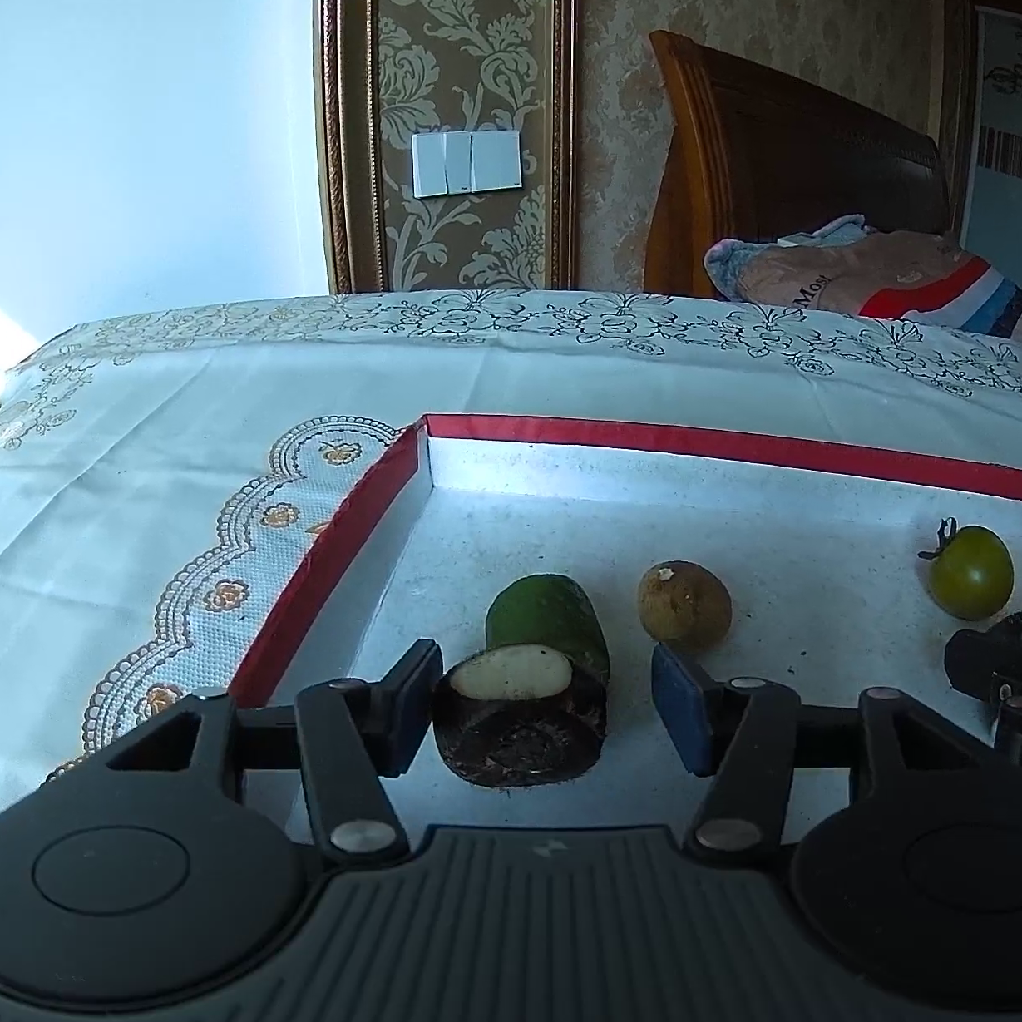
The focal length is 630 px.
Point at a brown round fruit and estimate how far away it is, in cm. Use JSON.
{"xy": [683, 602], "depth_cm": 18.0}
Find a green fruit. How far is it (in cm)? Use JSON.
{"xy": [545, 619], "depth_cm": 15.8}
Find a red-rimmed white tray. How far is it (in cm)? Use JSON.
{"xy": [721, 441], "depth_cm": 24.1}
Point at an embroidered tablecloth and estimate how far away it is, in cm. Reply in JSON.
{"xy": [138, 466], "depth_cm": 27.8}
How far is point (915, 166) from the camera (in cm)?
168.6
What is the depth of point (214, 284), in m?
0.670
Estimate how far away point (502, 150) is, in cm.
78.2
